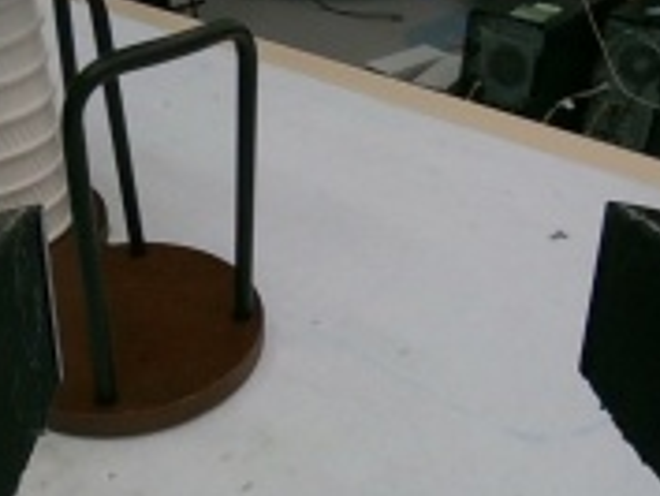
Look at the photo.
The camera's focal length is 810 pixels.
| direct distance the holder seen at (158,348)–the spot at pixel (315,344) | 6.1 centimetres |
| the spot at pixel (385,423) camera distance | 28.0 centimetres |
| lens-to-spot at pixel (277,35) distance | 258.5 centimetres |
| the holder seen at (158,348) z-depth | 29.2 centimetres |
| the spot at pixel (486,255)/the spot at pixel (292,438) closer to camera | the spot at pixel (292,438) |
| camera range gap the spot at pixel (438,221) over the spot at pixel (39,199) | 6.3 centimetres |
